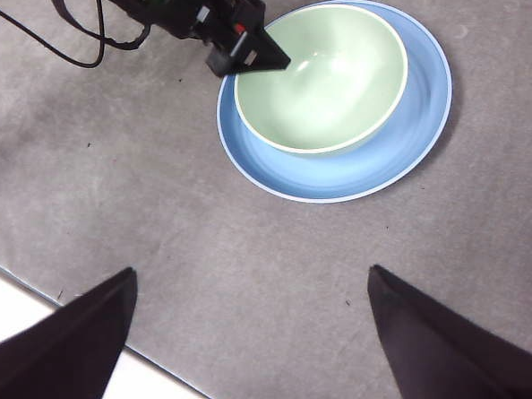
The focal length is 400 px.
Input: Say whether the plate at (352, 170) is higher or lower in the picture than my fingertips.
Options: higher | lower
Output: higher
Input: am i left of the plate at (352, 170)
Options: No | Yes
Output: Yes
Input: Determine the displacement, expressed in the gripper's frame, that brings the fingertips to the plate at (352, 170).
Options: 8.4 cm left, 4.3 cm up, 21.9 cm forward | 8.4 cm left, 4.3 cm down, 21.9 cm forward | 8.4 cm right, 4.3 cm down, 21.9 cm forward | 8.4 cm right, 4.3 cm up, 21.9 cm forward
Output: 8.4 cm right, 4.3 cm down, 21.9 cm forward
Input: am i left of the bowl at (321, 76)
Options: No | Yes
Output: Yes
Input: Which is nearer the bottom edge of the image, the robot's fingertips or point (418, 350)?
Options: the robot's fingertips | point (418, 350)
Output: point (418, 350)
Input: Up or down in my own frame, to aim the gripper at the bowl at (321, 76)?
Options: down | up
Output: up
